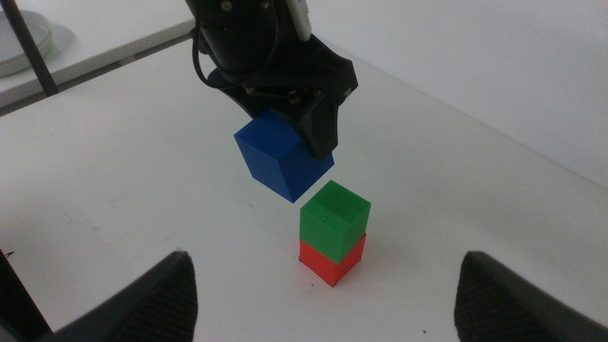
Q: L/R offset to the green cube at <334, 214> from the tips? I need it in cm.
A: About 2.2 centimeters right.
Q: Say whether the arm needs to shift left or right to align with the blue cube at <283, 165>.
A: Left, no doubt.
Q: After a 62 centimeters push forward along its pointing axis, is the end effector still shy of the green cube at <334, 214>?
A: no
